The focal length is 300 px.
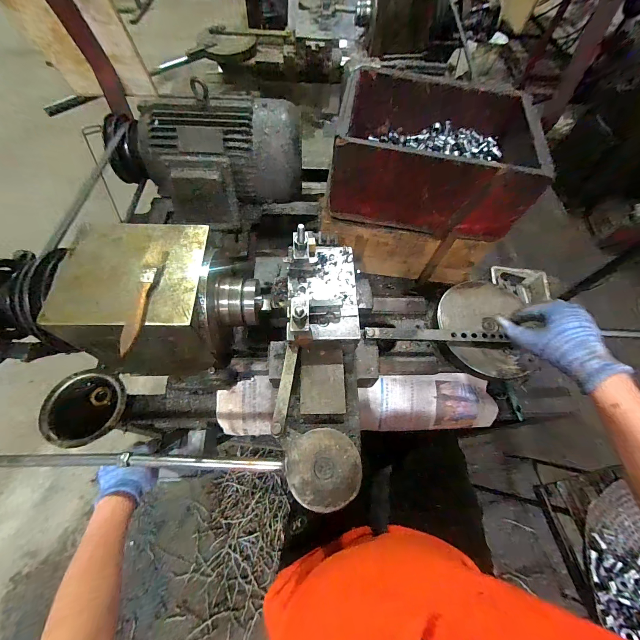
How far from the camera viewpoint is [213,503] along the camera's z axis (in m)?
1.12

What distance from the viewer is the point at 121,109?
29.04 inches

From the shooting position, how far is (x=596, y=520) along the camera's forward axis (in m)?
0.58

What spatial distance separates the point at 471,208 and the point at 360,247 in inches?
8.70

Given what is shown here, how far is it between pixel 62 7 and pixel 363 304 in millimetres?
785

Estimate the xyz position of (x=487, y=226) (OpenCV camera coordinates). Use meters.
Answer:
(0.309, -0.172, 0.559)

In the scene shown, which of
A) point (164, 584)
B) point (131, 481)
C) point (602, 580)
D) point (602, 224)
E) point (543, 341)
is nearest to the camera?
point (543, 341)

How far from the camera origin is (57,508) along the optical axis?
117.3 cm

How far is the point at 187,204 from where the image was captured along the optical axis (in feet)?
1.88

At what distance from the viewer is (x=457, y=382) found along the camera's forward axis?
1.931 ft

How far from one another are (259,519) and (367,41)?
1.66m

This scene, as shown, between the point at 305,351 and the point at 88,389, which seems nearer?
the point at 305,351

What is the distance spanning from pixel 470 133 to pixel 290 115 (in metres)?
0.37

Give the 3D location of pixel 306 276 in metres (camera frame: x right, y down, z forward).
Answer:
(-0.023, -0.073, 0.506)

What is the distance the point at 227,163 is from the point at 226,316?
0.29 metres

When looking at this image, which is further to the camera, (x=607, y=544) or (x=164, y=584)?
(x=164, y=584)

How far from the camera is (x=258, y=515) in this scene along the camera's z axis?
1.08m

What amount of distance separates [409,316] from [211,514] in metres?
1.06

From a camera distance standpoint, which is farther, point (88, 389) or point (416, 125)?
point (416, 125)

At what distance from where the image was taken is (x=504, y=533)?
1184 millimetres

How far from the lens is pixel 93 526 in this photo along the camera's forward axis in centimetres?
39.0

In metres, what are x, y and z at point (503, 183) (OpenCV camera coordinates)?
(0.288, -0.215, 0.475)

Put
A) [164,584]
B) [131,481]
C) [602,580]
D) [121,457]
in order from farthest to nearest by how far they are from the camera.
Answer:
[164,584] > [602,580] > [131,481] > [121,457]
